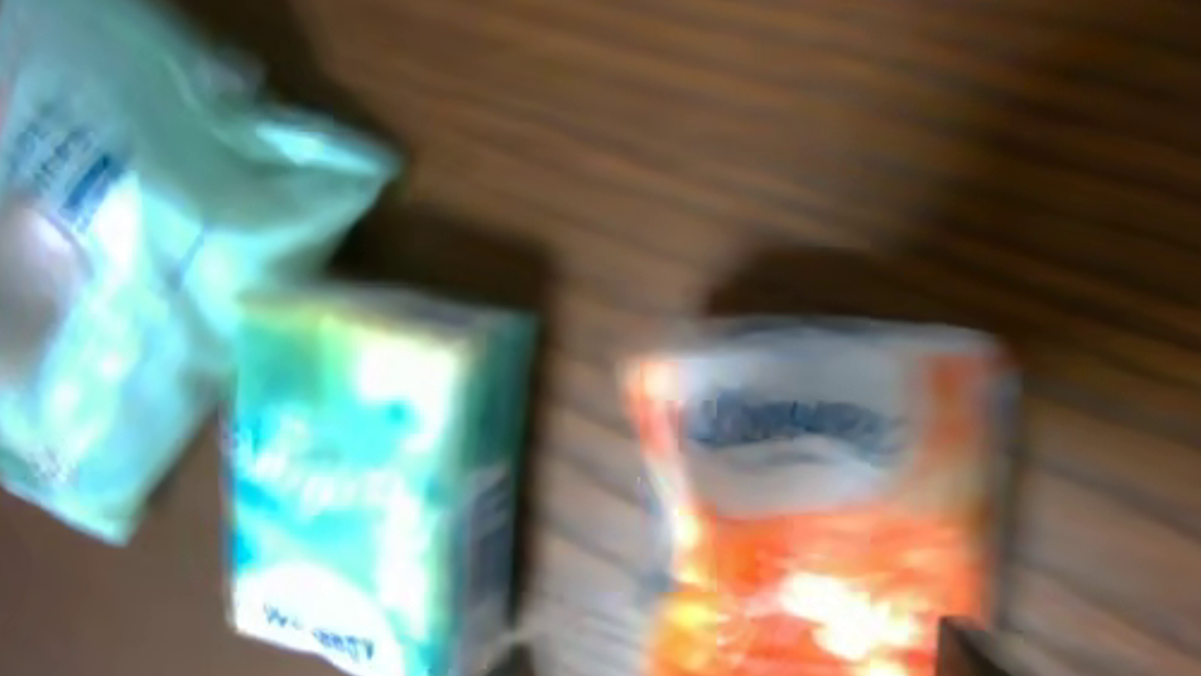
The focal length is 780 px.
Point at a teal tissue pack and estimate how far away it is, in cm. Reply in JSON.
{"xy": [384, 372], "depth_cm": 13.3}
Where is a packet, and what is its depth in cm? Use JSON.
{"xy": [816, 423], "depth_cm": 11.0}
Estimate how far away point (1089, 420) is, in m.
0.125
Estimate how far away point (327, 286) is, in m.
0.148
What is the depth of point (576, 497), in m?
0.159
